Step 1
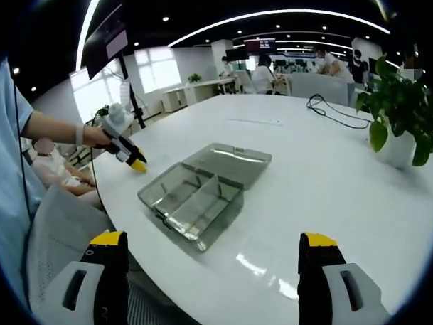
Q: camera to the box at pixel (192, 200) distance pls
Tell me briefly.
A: Close to 0.216 m.
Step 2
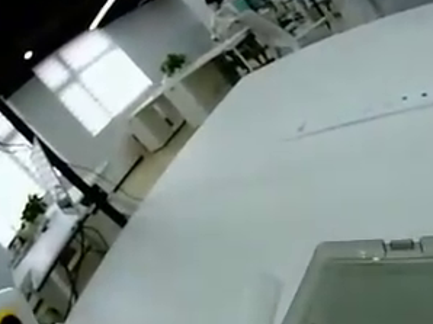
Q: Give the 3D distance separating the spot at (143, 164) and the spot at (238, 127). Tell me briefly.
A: About 4.271 m apart.
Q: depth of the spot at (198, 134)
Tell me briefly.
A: About 0.971 m.
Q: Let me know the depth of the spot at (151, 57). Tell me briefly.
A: Roughly 5.423 m from the viewpoint.
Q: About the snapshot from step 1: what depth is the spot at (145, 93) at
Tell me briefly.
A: Roughly 4.176 m from the viewpoint.
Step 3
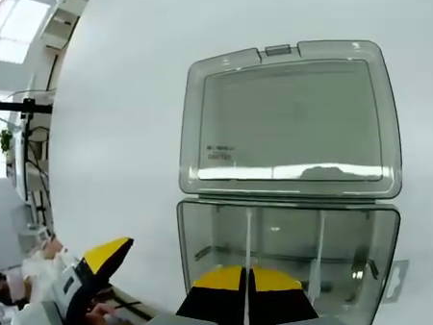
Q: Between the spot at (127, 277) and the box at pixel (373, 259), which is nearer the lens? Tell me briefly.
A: Should be the box at pixel (373, 259).
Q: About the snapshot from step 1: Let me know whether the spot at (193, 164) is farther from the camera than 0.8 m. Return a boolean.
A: false
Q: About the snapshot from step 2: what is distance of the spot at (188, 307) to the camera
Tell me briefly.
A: Roughly 0.363 m from the viewpoint.
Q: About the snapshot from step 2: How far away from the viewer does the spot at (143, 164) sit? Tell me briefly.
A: Maybe 4.853 m.
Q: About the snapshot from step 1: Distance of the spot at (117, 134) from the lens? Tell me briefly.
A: Close to 0.313 m.
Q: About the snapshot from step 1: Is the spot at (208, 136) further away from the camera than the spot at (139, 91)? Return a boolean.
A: false
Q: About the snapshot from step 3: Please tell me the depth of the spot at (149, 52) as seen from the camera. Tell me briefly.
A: 0.250 m from the camera.
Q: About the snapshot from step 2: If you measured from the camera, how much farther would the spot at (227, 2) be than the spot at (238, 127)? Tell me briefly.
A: Roughly 2.749 m farther from the camera.
